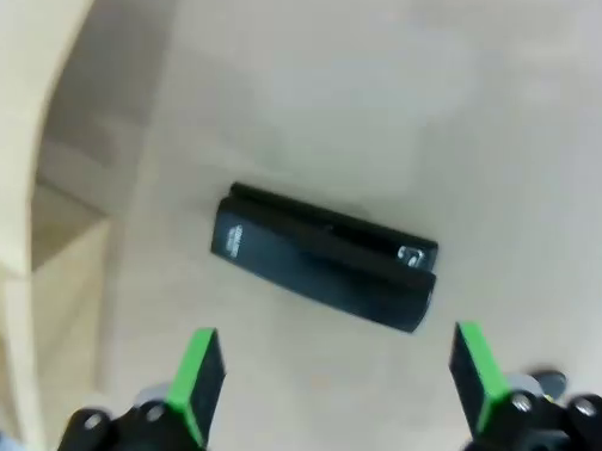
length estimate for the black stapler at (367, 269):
10.7 cm
